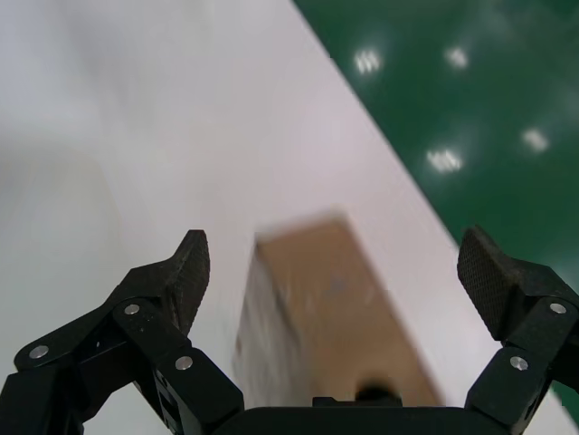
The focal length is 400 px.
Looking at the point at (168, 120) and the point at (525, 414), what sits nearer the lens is the point at (525, 414).
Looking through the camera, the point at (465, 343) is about 15.2 inches away.
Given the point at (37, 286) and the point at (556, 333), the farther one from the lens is the point at (37, 286).
